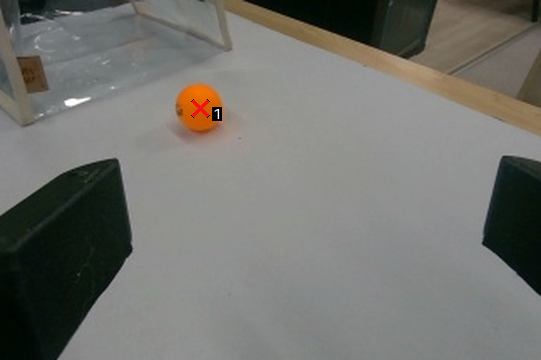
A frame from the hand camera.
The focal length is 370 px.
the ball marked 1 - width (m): 0.04
